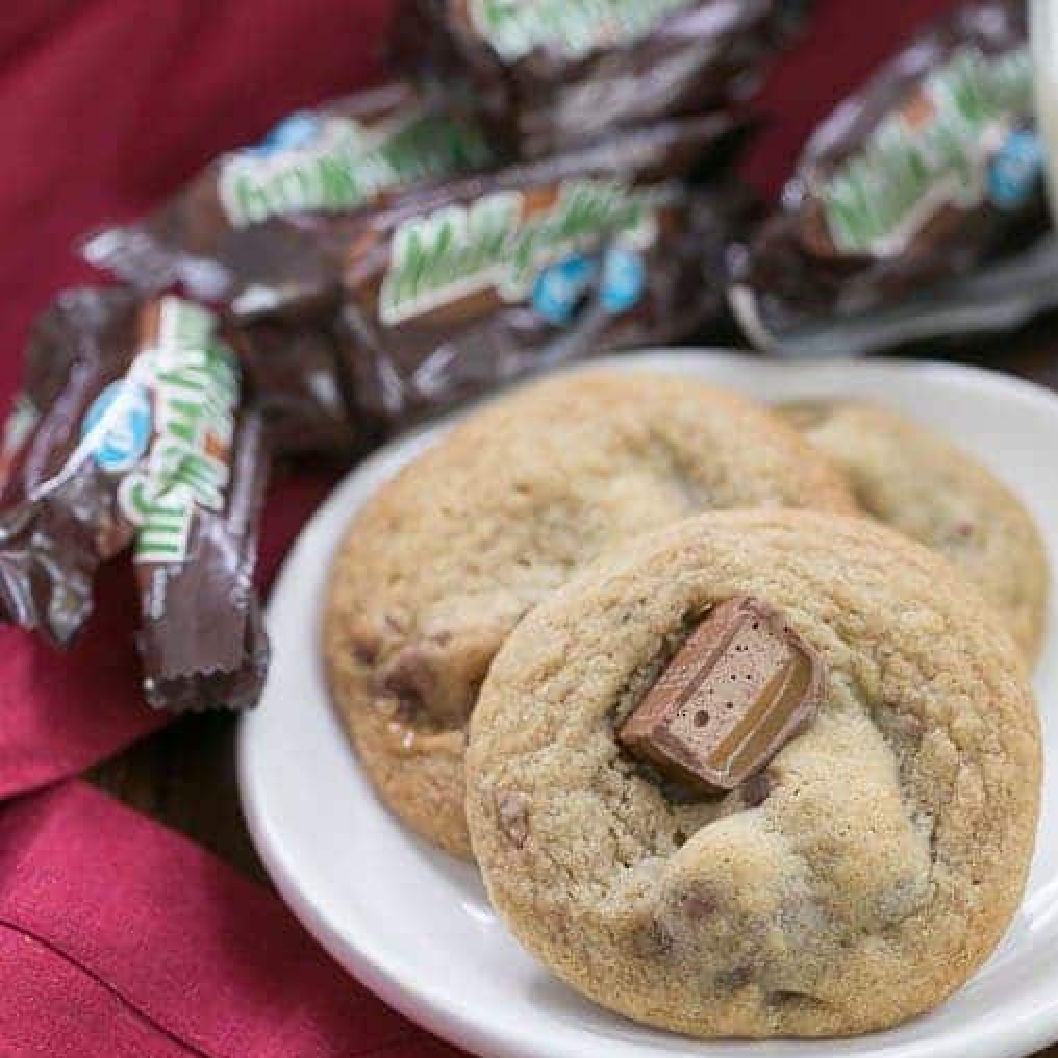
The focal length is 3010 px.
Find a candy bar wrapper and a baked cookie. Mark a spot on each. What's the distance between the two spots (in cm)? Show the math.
Candy bar wrapper: at (288, 205), depth ≈ 48.5 cm
Baked cookie: at (779, 823), depth ≈ 38.3 cm
Offset across the image ≈ 11.9 cm
Depth offset = 48.5 − 38.3 = 10.2 cm
Distance = √(offset across the image² + depth offset²) = √(11.9² + 10.2²) = 15.7 cm
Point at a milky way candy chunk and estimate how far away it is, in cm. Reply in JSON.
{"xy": [727, 698], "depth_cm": 38.4}
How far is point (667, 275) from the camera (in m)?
0.503
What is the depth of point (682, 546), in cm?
40.0
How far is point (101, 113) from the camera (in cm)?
50.5
